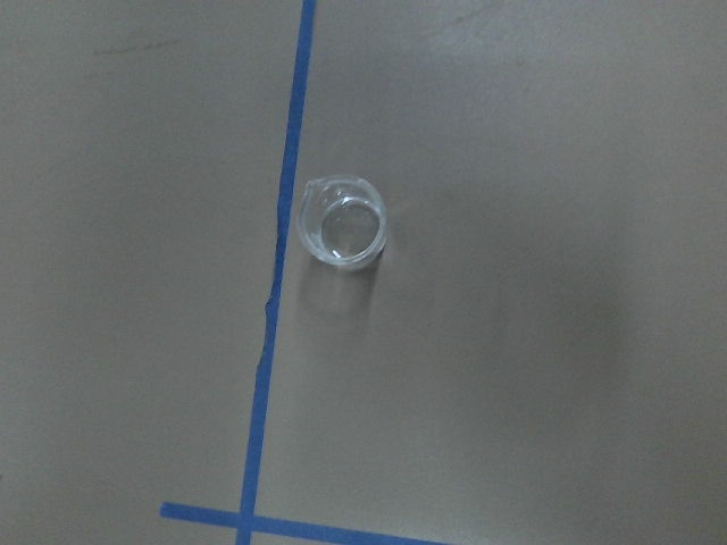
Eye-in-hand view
In this image, the depth of the point at column 240, row 296 is roughly 355 mm.
The camera sees the point at column 280, row 156 at a depth of 357 mm.
The distance between the lens and the point at column 215, row 285 is 357 mm.
A straight line from the point at column 259, row 290 to the point at column 134, row 152 would be 132 mm long.
